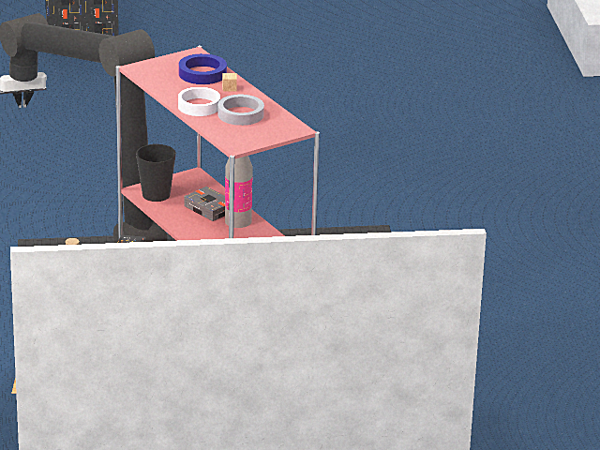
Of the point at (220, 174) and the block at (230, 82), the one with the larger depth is the point at (220, 174).
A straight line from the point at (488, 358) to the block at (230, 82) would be 1.71 m long.
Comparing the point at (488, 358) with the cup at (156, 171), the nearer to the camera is the cup at (156, 171).
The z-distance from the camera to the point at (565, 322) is 6.56 m.
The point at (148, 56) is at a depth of 5.25 m.
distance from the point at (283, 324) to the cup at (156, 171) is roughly 0.65 m
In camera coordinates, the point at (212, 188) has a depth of 5.24 m.
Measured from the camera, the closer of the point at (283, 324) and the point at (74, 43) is the point at (283, 324).
